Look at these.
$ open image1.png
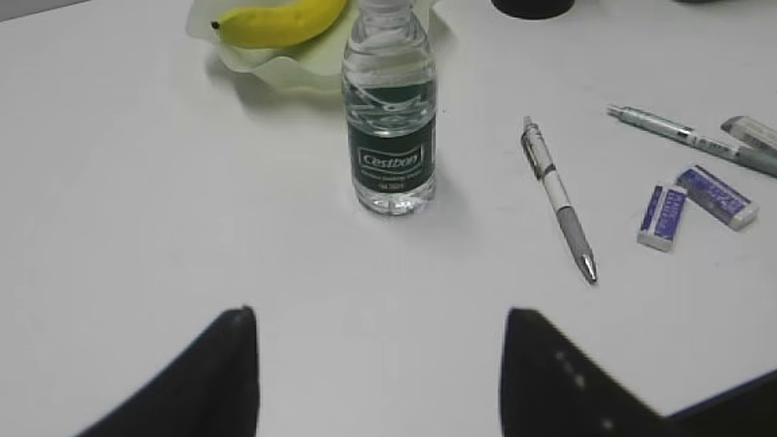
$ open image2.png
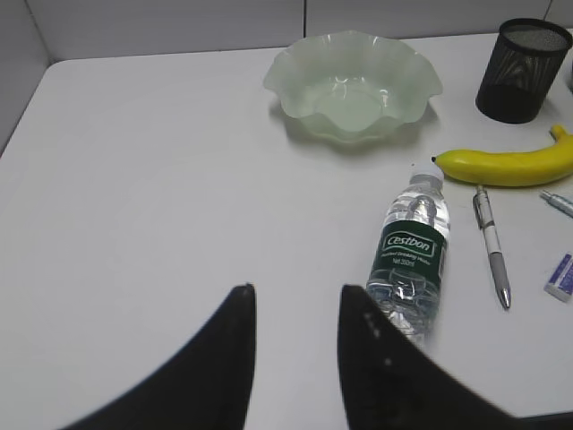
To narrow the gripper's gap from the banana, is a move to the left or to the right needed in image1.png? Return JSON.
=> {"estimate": "left"}
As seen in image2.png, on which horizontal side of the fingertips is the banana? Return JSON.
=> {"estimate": "right"}
